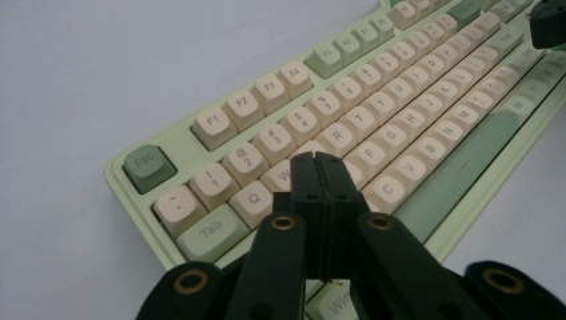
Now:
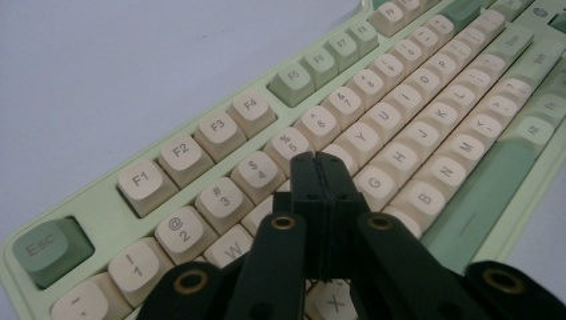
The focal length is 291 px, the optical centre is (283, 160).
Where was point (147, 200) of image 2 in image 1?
[217, 136]
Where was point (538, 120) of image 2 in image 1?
[522, 98]
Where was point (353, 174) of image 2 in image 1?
[374, 129]
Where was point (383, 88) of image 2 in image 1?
[398, 67]
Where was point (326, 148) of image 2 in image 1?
[352, 110]
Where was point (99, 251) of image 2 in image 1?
[181, 171]
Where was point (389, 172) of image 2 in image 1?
[402, 129]
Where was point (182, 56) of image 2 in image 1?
[225, 40]
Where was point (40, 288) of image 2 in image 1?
[140, 193]
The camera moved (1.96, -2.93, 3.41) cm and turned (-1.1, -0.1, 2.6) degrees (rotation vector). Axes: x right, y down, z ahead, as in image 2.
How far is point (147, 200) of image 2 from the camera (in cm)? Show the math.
In image 1: (217, 136)
Lens distortion: small
Without the rotation = (217, 136) rotated by (1.1, 0.1, -2.6) degrees = (216, 133)
Shift in x = 216 − 147 = 69 px
Pixels from centre = 216 − 283 = -67 px
Depth = (focal length × move right − pixels from centre × move ahead) ÷ shift = (291 × 1.96 − (-67) × 3.41) ÷ 69 = (570.36 − (-228.47)) ÷ 69 = 798.83 ÷ 69 = 11.6 cm
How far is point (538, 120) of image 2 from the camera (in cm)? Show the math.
In image 1: (522, 98)
Lens distortion: small
Without the rotation = (522, 98) rotated by (1.1, 0.1, -2.6) degrees = (521, 81)
Shift in y = 81 − 120 = -39 px
Pixels from centre = 81 − 160 = -79 px
Depth = (focal length × move down − pixels from centre × move ahead) ÷ shift = (291 × (-2.93) − (-79) × 3.41) ÷ (-39) = (-852.63 − (-269.39)) ÷ (-39) = -583.24 ÷ (-39) = 15.0 cm
